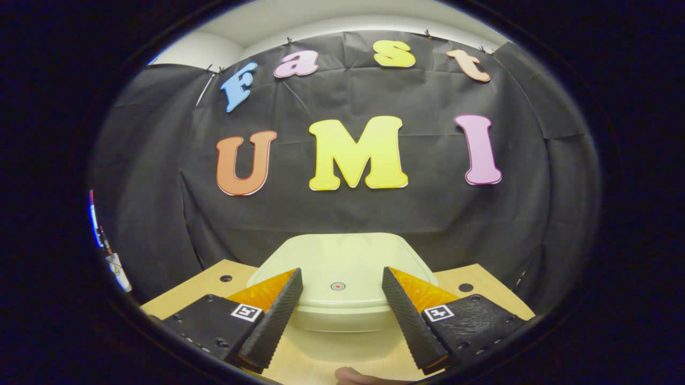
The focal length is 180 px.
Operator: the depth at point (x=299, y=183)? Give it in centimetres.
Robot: 61.3
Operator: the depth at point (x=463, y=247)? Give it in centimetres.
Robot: 52.3
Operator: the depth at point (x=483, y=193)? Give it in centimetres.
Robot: 47.5
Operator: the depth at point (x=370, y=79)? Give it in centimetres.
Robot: 53.2
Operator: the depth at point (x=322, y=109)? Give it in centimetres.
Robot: 58.3
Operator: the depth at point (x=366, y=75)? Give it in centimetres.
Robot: 53.1
